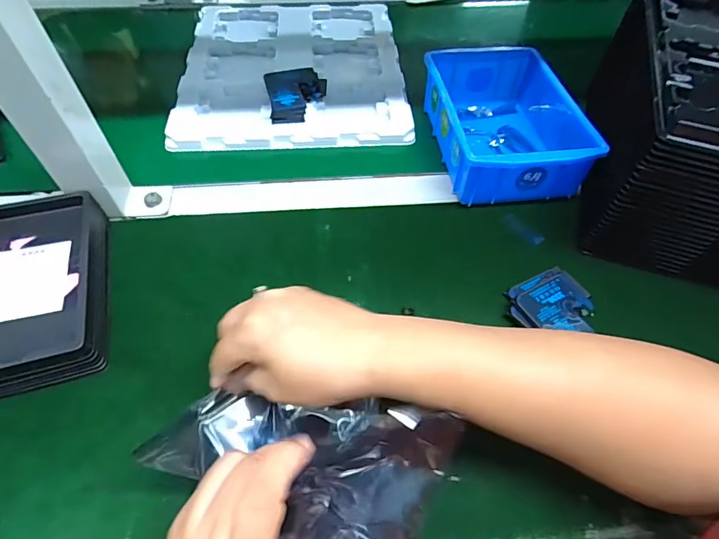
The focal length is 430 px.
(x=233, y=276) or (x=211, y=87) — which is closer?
(x=233, y=276)

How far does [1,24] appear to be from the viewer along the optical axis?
276 millimetres

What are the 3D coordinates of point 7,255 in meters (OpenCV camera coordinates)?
(-0.288, -0.011, 0.355)

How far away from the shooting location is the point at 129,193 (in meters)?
0.430

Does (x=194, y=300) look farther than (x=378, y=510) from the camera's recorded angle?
Yes

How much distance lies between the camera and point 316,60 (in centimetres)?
59.3

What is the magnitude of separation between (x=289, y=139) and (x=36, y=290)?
11.11 inches

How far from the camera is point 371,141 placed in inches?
19.37

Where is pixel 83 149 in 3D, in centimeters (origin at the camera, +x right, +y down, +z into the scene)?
(-22.9, -9.9, 35.9)

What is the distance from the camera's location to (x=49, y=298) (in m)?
0.334

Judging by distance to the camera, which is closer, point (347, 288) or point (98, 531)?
point (98, 531)

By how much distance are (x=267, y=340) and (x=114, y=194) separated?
0.268m

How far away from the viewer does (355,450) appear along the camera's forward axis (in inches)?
9.45

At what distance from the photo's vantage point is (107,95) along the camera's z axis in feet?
3.538

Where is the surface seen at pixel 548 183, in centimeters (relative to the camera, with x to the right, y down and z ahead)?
(18.2, -8.3, 41.8)

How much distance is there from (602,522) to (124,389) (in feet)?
1.116

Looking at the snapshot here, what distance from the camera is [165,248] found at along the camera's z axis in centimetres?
40.2

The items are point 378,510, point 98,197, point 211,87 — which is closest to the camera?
point 378,510

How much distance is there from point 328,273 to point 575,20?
28.77 inches

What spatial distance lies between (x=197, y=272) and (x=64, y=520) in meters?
0.198

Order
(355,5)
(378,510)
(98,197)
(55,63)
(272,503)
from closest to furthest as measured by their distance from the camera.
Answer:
1. (272,503)
2. (378,510)
3. (55,63)
4. (98,197)
5. (355,5)

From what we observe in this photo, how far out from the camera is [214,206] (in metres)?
0.434

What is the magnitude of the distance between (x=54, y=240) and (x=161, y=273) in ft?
0.295
